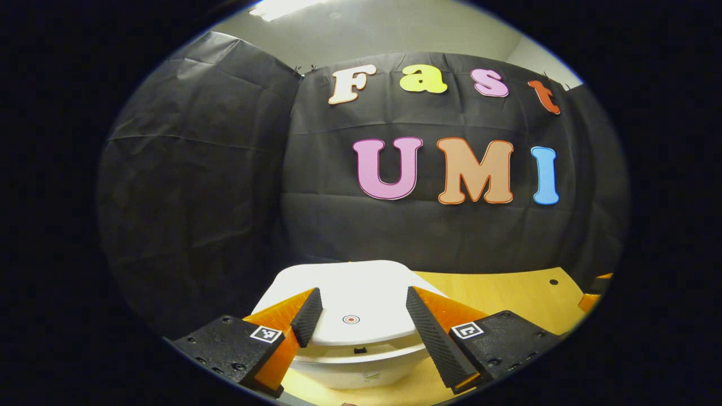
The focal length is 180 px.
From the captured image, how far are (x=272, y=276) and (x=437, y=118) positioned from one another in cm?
115.3

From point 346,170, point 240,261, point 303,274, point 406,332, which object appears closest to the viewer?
point 406,332

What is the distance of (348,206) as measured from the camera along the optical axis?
0.837 metres

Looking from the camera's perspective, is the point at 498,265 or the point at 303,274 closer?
the point at 303,274

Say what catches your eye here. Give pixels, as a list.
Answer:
- white desktop garbage bin (361, 367)

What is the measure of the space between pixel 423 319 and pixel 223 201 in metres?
0.685

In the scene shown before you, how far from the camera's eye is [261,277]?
0.688m

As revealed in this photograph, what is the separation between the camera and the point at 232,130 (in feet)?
1.617

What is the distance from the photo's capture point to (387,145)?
0.730 metres

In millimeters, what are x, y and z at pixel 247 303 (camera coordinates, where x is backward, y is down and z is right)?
(-561, 497, -504)

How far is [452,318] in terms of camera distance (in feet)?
0.257

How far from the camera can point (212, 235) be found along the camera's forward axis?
0.453m

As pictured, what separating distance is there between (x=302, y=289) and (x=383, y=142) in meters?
0.716

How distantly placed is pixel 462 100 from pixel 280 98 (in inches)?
35.22

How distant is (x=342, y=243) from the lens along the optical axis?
886 mm

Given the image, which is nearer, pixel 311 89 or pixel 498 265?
pixel 498 265

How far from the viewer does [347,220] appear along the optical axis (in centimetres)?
85.3

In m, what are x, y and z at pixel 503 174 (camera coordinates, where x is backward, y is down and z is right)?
(-0.546, -0.139, 0.579)
